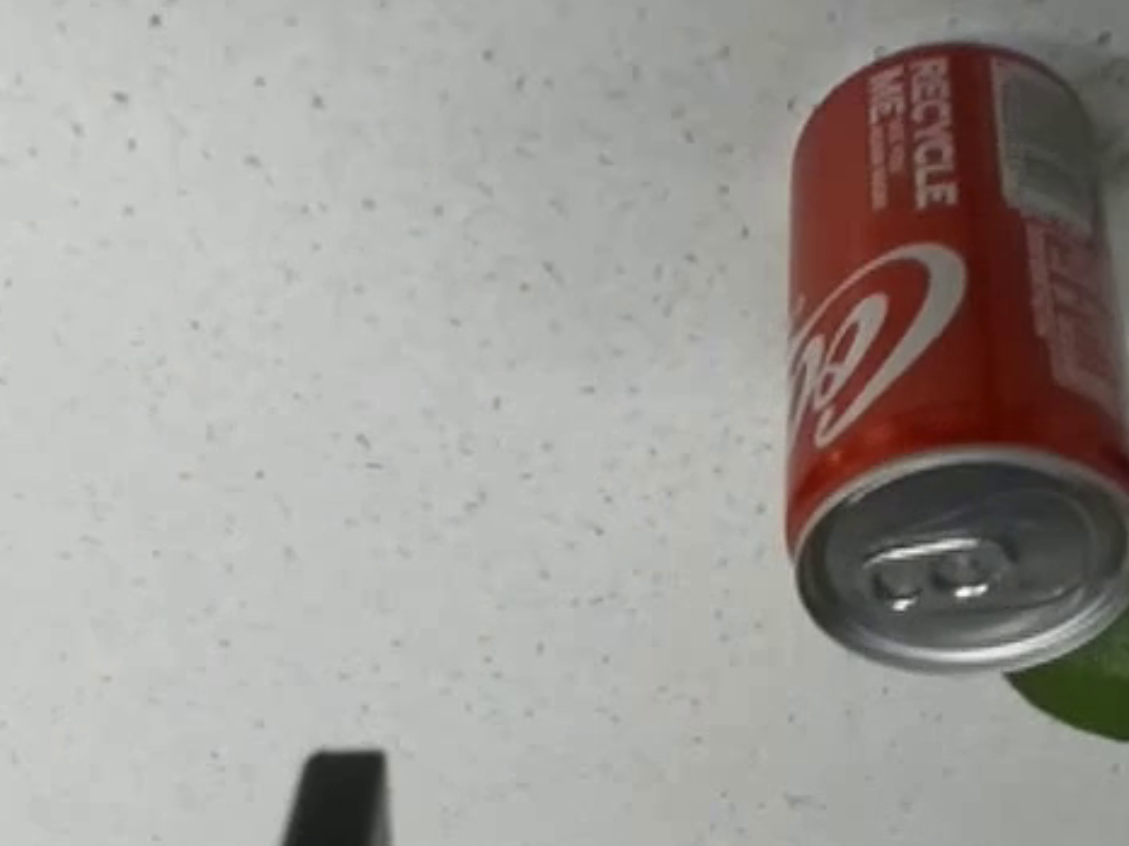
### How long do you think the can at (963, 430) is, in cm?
Roughly 11.1 centimeters.

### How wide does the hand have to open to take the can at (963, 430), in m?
Roughly 0.053 meters.

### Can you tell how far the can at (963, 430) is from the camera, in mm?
Roughly 261 millimeters.

